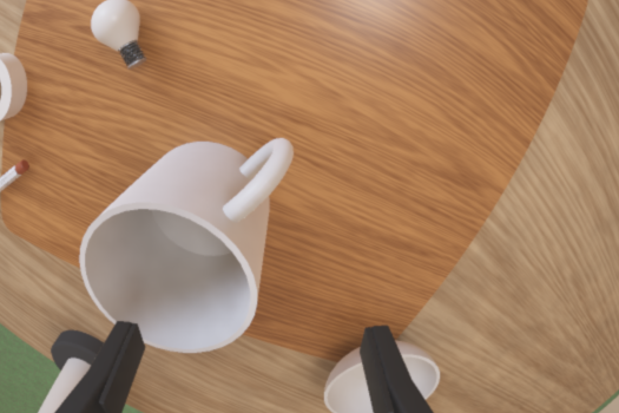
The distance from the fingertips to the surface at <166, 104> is 0.160 metres.
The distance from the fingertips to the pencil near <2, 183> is 0.260 metres.
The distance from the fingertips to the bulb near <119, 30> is 0.179 metres.
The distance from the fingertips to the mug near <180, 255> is 0.137 metres.
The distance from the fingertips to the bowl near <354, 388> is 0.248 metres.
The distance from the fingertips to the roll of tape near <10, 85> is 0.239 metres.
